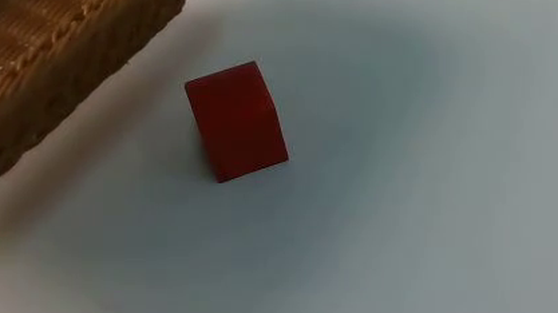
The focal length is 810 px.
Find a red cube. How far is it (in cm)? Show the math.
Location: (230, 100)
Opposite edges: (221, 70), (253, 170)
Apparent size = sqrt((253 - 221)^2 + (170 - 70)^2) = 105 px
Actual size ≈ 6.6 cm
Distance = focal length * actual size / apparent size = 810 * 6.6 / 105 = 50.9 cm
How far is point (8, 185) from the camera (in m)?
0.547
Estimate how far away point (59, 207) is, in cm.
52.9
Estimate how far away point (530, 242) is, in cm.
46.7
